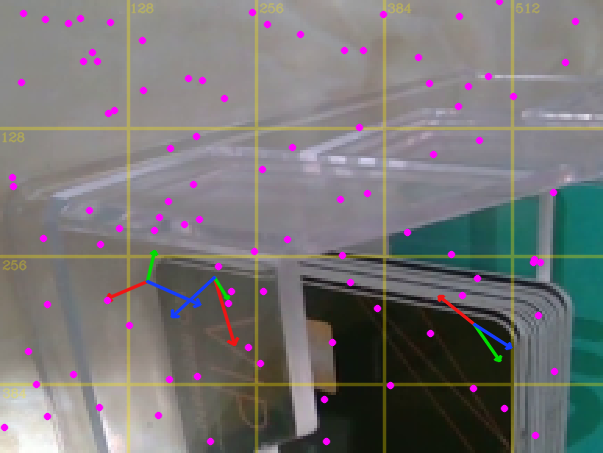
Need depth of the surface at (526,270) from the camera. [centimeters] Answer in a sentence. It's 10.3 cm away.
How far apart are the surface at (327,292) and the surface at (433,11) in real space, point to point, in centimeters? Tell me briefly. Close to 7.2 cm.
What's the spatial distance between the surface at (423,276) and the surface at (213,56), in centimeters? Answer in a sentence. My estimate is 5.0 cm.
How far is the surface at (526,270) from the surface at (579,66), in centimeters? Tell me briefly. Roughly 8.3 cm.
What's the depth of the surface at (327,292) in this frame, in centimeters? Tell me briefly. Estimated at 8.8 cm.
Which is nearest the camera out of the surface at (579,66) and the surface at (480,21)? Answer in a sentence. The surface at (480,21) is nearer.
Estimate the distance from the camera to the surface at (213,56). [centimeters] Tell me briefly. Maybe 10.9 cm.
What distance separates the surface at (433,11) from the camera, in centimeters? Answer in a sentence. The camera is 13.5 cm from the surface at (433,11).
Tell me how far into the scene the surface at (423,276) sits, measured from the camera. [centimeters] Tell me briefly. Close to 8.7 cm.
